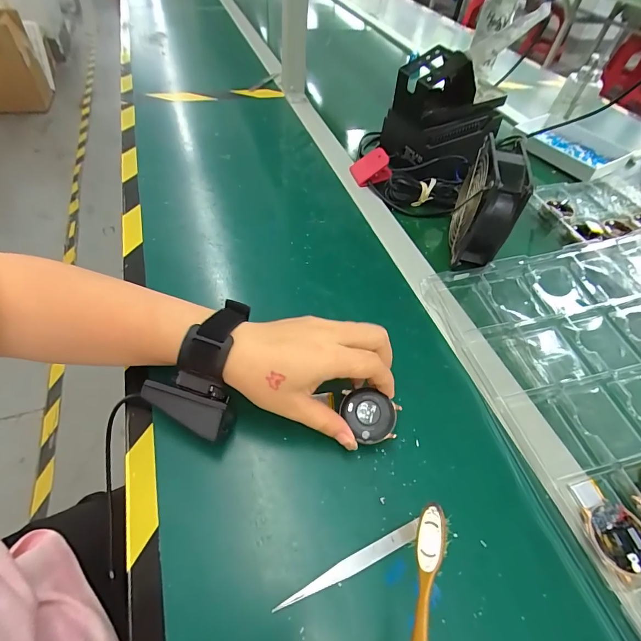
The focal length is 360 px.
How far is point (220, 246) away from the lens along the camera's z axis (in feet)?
1.425

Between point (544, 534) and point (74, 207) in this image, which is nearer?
point (544, 534)

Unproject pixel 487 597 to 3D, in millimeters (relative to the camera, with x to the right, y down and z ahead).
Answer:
(109, 182, 239)

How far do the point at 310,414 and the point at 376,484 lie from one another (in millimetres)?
75

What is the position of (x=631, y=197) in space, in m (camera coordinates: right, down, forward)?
(0.503, -0.198, 0.589)

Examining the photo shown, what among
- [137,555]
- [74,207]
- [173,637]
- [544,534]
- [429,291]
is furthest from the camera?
[74,207]

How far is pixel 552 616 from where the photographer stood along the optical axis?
23.5 cm

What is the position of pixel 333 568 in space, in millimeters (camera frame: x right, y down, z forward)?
(9, 164, 241)

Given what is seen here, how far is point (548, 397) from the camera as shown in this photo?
1.092 ft

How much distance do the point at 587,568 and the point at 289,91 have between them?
32.92 inches

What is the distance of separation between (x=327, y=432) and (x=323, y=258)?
232 millimetres

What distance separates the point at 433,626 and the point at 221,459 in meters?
0.178

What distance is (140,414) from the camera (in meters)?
0.310

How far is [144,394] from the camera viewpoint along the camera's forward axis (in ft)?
0.913

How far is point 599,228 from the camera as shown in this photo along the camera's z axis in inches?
20.34

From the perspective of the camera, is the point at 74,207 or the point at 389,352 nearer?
the point at 389,352

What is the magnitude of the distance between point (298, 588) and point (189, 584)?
2.70 inches

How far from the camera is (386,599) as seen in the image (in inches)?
9.29

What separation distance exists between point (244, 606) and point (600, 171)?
0.777 metres

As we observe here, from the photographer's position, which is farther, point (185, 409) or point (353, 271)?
point (353, 271)

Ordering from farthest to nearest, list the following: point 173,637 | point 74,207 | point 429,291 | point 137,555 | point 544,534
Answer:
point 74,207 → point 429,291 → point 544,534 → point 137,555 → point 173,637

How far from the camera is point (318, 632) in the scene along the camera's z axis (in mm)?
222

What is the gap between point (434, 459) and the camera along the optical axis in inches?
11.53
